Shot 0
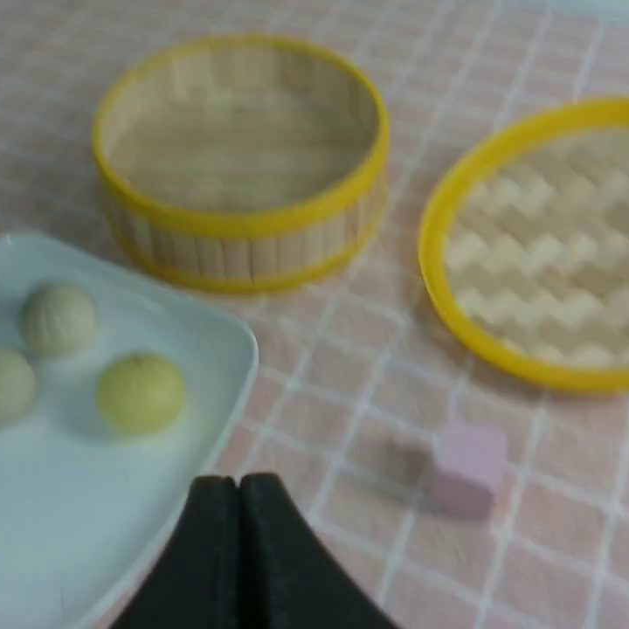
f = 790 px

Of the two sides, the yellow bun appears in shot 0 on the left.
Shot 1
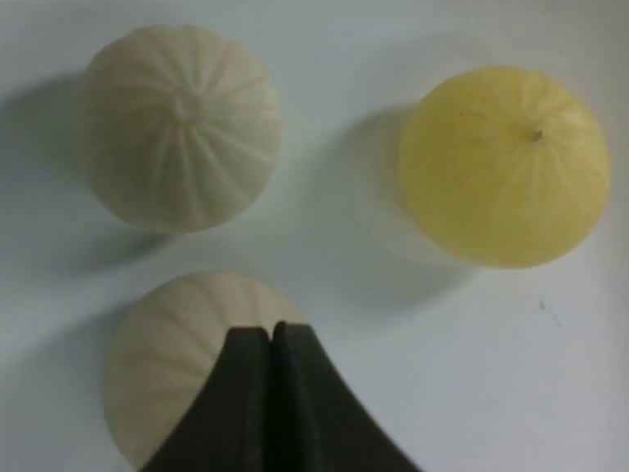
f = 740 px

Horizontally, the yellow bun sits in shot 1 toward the right.
